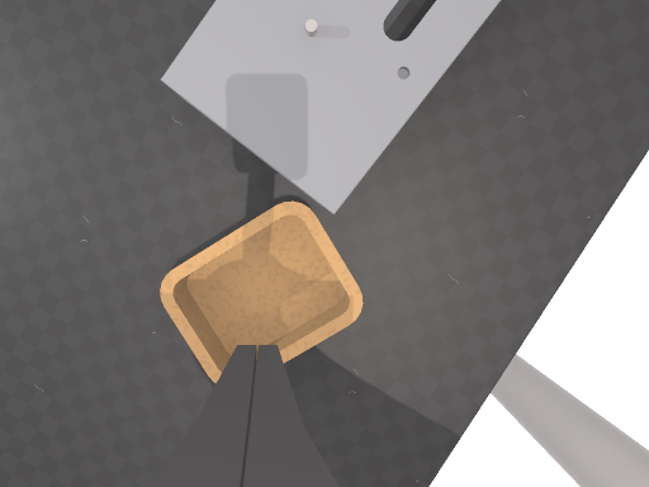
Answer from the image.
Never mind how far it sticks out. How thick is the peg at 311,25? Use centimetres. 0.6
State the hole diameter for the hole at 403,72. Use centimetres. 0.6
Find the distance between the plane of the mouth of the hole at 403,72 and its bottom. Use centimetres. 0.4
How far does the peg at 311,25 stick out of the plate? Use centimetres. 0.8
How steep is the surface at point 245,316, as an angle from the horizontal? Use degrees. 0
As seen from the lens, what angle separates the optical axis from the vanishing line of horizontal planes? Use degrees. 85
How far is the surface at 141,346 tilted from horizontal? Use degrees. 0
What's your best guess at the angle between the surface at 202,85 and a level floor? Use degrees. 0
